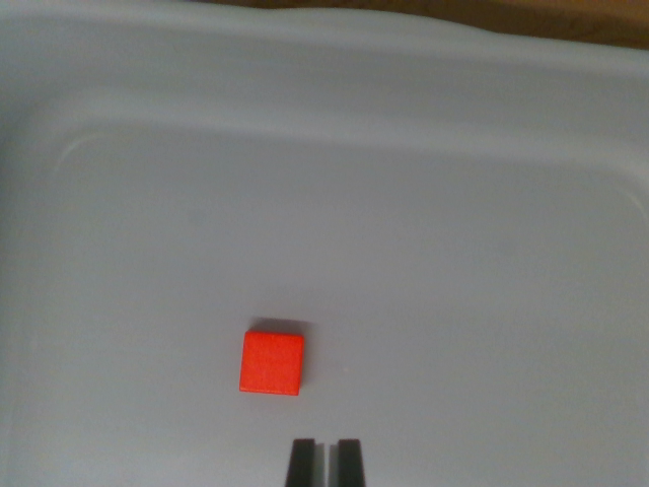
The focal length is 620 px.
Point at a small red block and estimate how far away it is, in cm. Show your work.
Location: (271, 362)
Edge pixels: (269, 392), (274, 333)
Size in the image = √((274 − 269)² + (392 − 333)²) = 59 px
True size ≈ 4.4 cm
Depth = focal length × true size ÷ size in the image = 620 × 4.4 ÷ 59 = 46.2 cm
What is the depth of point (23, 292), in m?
0.477
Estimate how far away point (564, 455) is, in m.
0.485
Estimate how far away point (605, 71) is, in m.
0.403
